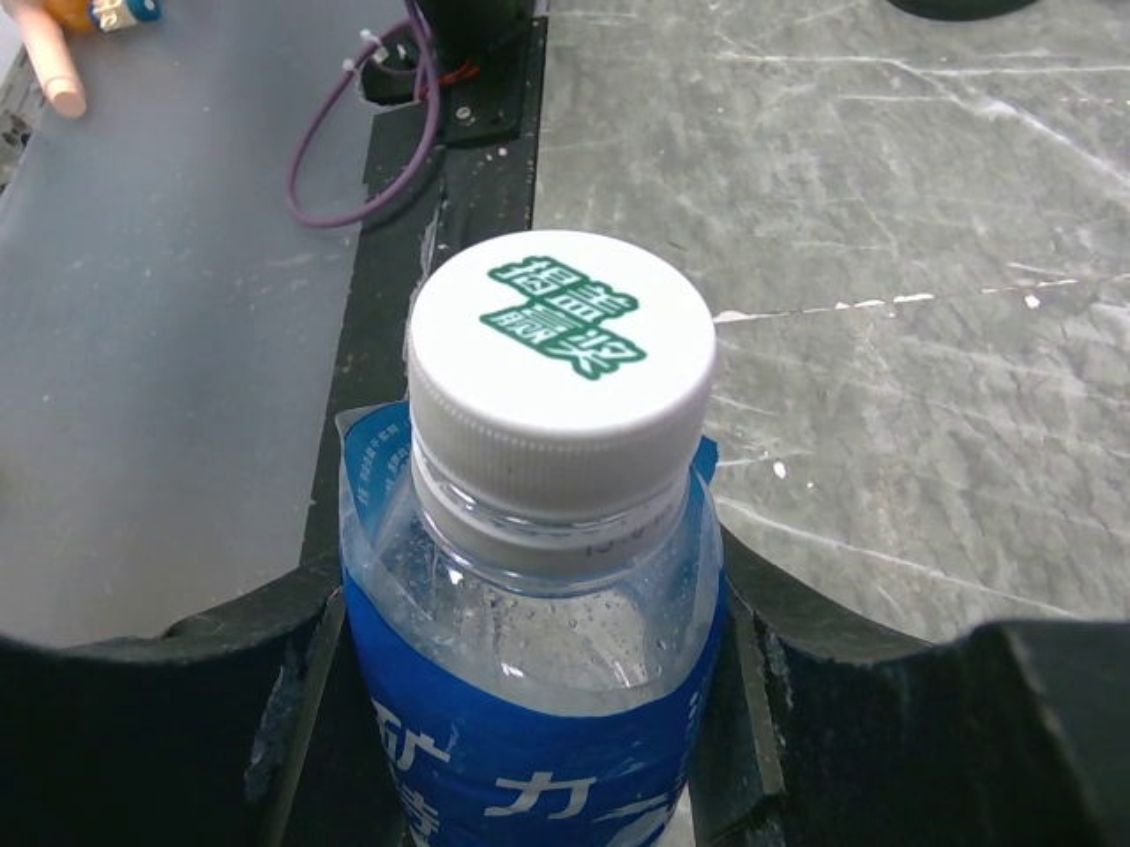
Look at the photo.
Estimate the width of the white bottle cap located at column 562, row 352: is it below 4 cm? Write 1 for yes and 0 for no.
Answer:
1
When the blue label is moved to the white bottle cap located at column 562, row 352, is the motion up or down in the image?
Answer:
up
